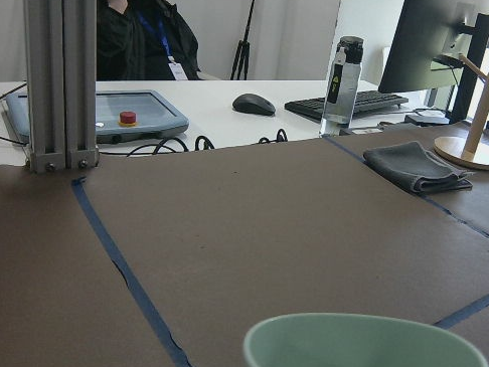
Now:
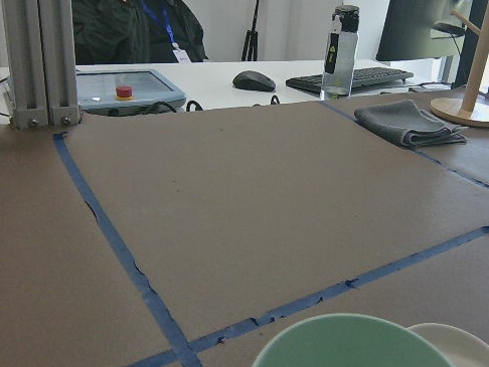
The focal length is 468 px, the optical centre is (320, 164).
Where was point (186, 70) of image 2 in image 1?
[185, 91]
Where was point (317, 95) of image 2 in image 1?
[317, 121]
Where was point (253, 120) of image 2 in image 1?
[264, 160]
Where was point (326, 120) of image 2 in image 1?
[336, 160]
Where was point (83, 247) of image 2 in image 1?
[117, 317]
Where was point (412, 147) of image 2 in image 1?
[421, 194]
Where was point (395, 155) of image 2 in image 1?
[407, 203]
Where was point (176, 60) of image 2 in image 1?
[172, 75]
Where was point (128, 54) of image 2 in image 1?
[123, 67]
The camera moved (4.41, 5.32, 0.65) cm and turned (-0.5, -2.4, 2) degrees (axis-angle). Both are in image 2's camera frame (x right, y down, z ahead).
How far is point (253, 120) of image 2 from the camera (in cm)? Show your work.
Same point in image 1: (264, 160)
Lens distortion: small
Without the rotation = (264, 160) rotated by (0.5, 2.4, -2) degrees = (284, 158)
Shift in y = 158 - 120 = 38 px
Pixels from centre = 158 - 164 = -6 px
Depth = (focal length × move down - pixels from centre × move ahead) / shift = (468 × 5.32 - (-6) × 0.65) / 38 = (2489.76 - (-3.9)) / 38 = 2493.66 / 38 = 65.6 cm
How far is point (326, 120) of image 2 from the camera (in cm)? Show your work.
Same point in image 1: (336, 160)
Lens distortion: small
Without the rotation = (336, 160) rotated by (0.5, 2.4, -2) degrees = (355, 155)
Shift in y = 155 - 120 = 35 px
Pixels from centre = 155 - 164 = -9 px
Depth = (focal length × move down - pixels from centre × move ahead) / shift = (468 × 5.32 - (-9) × 0.65) / 35 = (2489.76 - (-5.85)) / 35 = 2495.61 / 35 = 71.3 cm
